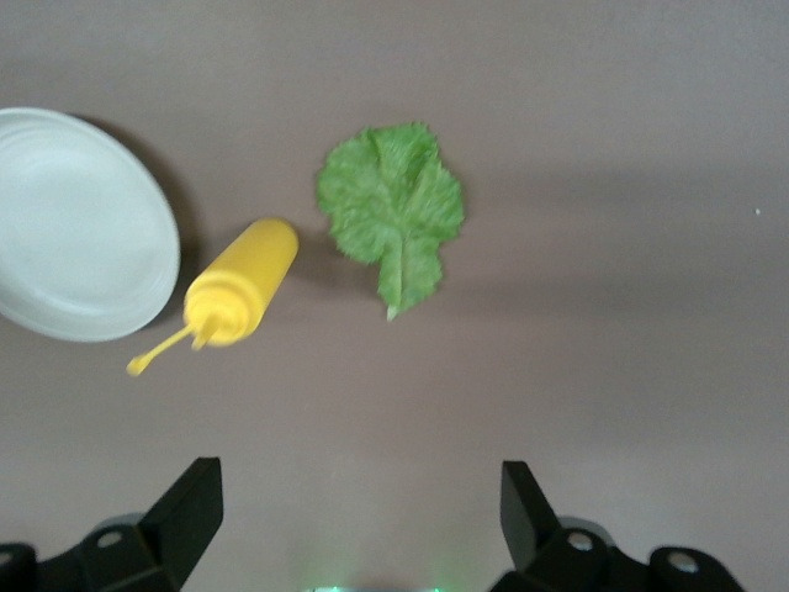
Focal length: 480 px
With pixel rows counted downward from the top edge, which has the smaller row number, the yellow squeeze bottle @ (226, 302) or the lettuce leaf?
the lettuce leaf
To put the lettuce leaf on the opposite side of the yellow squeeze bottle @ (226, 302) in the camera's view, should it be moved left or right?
left
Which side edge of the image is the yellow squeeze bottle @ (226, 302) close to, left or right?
left
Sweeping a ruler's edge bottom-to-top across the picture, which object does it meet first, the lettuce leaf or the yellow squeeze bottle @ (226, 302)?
the yellow squeeze bottle
